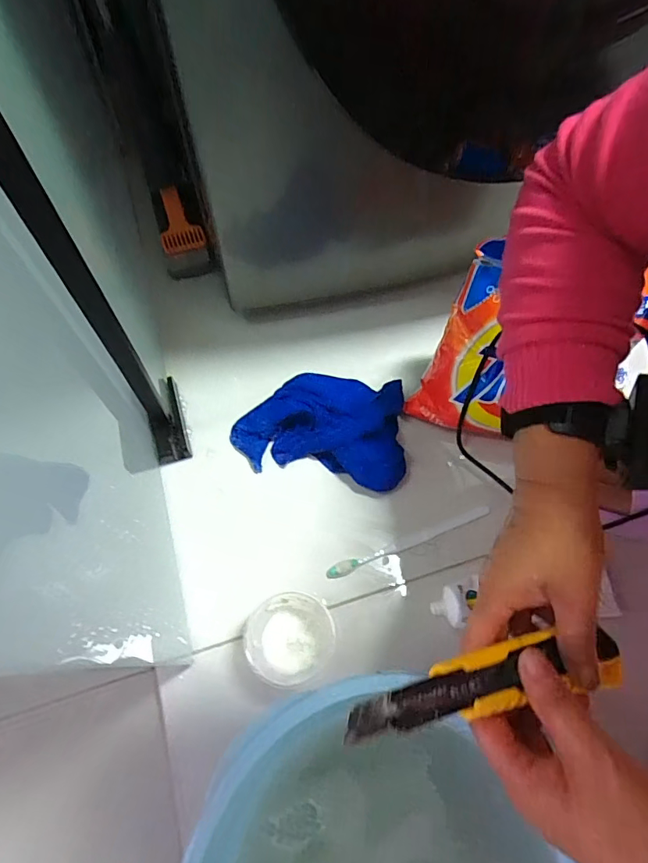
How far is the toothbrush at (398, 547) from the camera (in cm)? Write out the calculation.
Opposite edges: (325, 575), (489, 511)
Real size across the view ≈ 17.9 cm
Size in pixels = √((489 - 325)² + (575 - 511)²) = 176 px
Focal length ≈ 480 px
Distance from the camera = focal length · real size / size in pixels = 480 · 17.9 / 176 = 48.8 cm
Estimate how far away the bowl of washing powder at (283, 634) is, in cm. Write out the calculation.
Opposite edges: (289, 592), (289, 688)
Real size across the view ≈ 8.8 cm
Size in pixels = 688 - 592 = 96 px
Distance from the camera = focal length · real size / size in pixels = 480 · 8.8 / 96 = 44.0 cm
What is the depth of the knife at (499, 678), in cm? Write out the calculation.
Opposite edges: (348, 717), (620, 652)
Real size across the view ≈ 15.5 cm
Size in pixels = √((620 - 348)² + (717 - 652)²) = 280 px
Distance from the camera = focal length · real size / size in pixels = 480 · 15.5 / 280 = 26.6 cm
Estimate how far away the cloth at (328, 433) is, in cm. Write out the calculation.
Opposite edges: (229, 436), (403, 450)
Real size across the view ≈ 19.2 cm
Size in pixels = √((403 - 229)² + (450 - 436)²) = 175 px
Distance from the camera = focal length · real size / size in pixels = 480 · 19.2 / 175 = 52.7 cm
